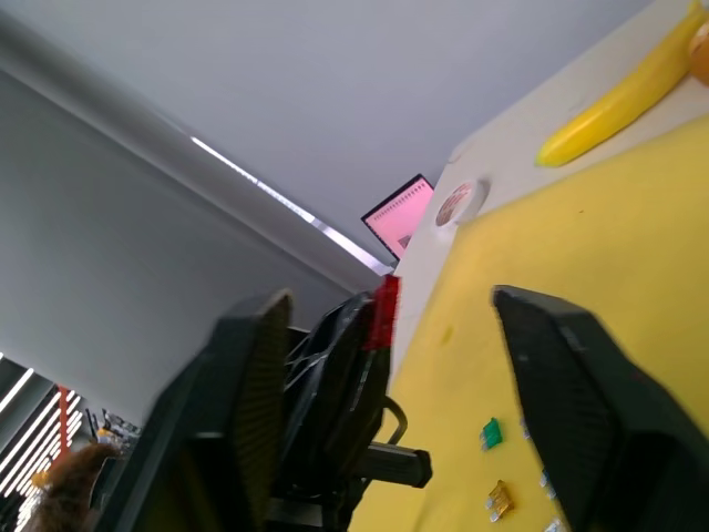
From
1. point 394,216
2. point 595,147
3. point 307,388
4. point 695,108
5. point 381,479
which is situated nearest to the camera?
point 307,388

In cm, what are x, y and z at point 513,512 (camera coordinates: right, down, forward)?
(9.6, 14.7, 25.2)

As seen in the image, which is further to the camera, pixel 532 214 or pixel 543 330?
pixel 532 214

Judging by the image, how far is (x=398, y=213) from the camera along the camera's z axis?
1.212 meters

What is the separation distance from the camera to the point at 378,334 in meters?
0.116

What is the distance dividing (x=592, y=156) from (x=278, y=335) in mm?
453

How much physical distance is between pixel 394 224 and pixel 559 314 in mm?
1192

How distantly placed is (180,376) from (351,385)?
62 millimetres

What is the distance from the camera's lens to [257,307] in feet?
0.267

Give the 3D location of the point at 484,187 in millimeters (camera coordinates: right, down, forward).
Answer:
(201, -114, 653)

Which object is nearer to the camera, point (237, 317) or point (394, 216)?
point (237, 317)

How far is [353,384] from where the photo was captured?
12.1 cm

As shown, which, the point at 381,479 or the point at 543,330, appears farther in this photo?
the point at 381,479

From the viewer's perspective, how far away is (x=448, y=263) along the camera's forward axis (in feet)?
1.897

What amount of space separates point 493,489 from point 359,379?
211 mm

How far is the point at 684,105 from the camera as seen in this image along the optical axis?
35.3 centimetres

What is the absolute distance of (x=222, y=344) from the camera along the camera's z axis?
0.071 metres

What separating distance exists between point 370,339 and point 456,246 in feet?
1.605

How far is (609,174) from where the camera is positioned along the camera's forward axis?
38.0 centimetres

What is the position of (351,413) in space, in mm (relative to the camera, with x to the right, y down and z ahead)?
(0, 43, 123)

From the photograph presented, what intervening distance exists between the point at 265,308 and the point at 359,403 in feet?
0.181

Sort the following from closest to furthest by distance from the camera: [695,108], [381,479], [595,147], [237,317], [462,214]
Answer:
[237,317] → [381,479] → [695,108] → [595,147] → [462,214]

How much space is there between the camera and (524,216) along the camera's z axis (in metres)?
0.470
